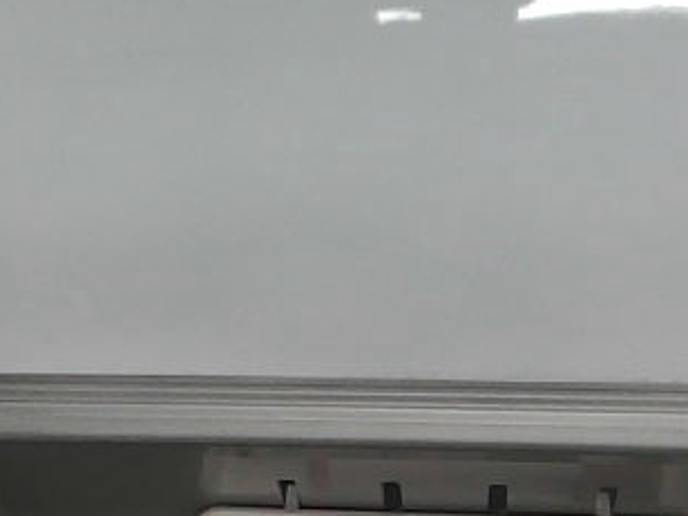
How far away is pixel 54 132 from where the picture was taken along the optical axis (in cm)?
28.4

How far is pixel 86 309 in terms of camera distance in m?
0.295

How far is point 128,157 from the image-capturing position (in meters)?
0.283

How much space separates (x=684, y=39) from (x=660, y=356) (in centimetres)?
7.8

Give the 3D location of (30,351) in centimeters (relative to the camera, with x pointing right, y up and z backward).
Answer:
(-8.7, -2.6, -30.0)

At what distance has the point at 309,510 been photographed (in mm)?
422

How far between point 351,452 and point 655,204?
102 mm

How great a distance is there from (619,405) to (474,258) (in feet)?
0.177

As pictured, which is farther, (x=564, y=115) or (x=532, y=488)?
(x=532, y=488)

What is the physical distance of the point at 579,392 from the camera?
11.17 inches

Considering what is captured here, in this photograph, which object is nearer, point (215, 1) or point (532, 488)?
point (215, 1)

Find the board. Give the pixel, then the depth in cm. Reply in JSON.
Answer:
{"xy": [260, 101], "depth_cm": 27.6}

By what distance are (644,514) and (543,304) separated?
16.6cm

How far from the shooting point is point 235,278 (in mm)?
288

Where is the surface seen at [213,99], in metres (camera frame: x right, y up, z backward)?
(-0.033, 0.040, -0.277)

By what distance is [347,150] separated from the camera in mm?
276

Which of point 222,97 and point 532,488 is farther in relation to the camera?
point 532,488

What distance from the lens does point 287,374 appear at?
0.292m
